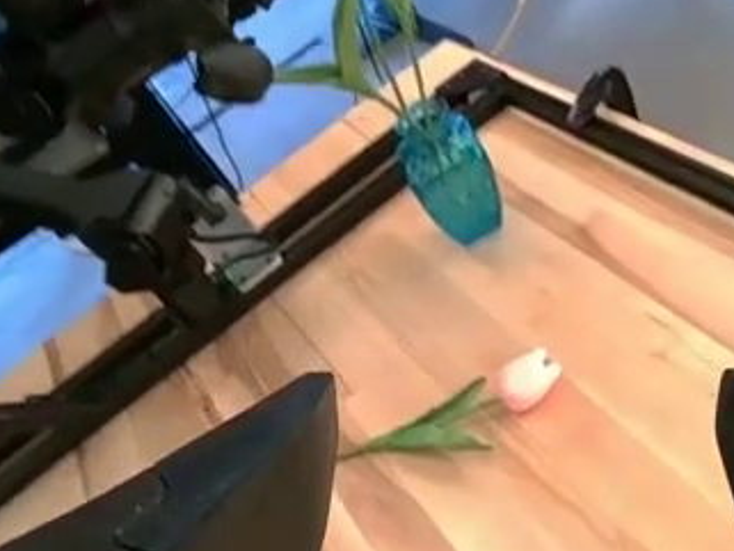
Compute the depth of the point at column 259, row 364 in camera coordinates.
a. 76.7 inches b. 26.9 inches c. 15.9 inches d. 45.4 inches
b.
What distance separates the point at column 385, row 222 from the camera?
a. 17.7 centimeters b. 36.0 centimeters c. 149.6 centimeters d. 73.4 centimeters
d.
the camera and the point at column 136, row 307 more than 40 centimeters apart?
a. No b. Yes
b.
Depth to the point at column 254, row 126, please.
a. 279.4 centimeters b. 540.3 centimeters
a.
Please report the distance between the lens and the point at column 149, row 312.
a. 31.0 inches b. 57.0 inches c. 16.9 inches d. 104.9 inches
a.
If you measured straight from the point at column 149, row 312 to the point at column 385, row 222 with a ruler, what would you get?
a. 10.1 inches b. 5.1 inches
a.
